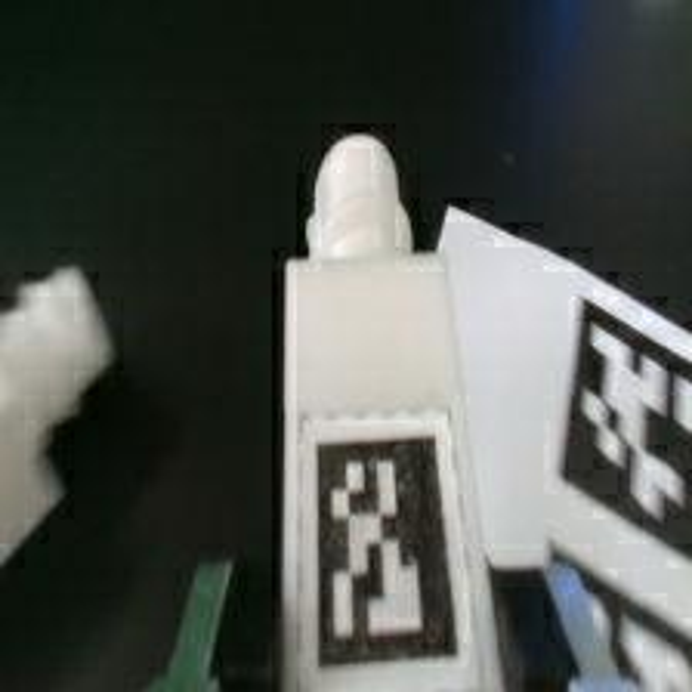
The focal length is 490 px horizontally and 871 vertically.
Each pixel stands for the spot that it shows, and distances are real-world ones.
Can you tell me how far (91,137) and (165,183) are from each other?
0.037 m

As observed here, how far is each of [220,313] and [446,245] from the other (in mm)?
87

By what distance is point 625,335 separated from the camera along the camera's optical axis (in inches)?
7.09

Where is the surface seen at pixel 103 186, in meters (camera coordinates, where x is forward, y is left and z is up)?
(0.195, 0.098, 0.034)

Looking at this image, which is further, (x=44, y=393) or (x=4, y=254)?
(x=4, y=254)

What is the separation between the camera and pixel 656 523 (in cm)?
15.4

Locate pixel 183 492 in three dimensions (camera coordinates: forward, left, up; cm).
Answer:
(15.1, 5.1, -2.6)

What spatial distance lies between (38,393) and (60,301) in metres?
0.016

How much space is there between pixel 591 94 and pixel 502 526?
0.143 m

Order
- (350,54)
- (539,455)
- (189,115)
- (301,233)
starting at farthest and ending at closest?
1. (350,54)
2. (189,115)
3. (301,233)
4. (539,455)

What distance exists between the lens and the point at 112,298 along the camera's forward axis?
0.175 metres

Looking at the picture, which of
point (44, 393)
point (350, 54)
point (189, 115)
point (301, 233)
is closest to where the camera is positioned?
point (44, 393)

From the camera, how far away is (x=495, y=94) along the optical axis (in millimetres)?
228

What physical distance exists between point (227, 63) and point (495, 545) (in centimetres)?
16.7

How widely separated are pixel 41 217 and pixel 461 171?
0.167m

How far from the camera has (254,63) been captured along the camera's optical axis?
22.8cm

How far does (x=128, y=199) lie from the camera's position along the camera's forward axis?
193mm

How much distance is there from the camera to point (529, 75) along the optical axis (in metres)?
0.235

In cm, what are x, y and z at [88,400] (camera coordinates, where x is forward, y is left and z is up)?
(16.0, 8.6, -1.1)

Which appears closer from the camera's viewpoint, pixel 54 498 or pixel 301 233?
pixel 54 498

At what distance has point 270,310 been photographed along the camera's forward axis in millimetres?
176

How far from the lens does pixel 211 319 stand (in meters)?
0.174

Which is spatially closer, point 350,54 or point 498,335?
point 498,335
